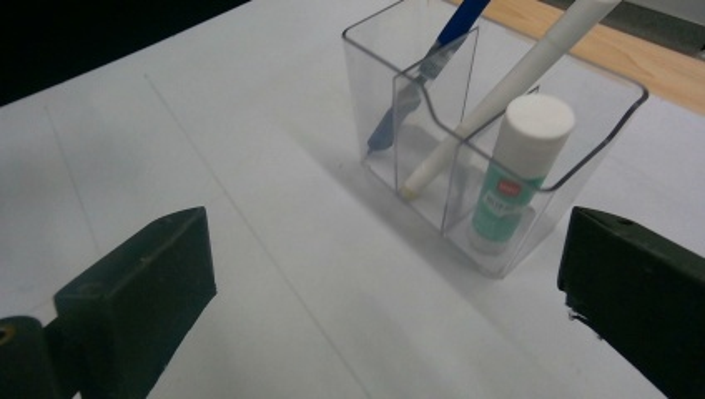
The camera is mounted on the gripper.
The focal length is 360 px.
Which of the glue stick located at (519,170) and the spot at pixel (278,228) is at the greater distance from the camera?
the spot at pixel (278,228)
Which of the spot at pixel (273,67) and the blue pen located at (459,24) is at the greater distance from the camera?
the spot at pixel (273,67)
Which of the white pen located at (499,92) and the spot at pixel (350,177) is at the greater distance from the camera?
the spot at pixel (350,177)
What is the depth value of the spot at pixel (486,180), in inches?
about 6.2 inches
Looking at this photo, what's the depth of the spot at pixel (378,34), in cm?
about 20.3 centimeters
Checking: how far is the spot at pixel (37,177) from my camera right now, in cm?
about 29.4 centimeters
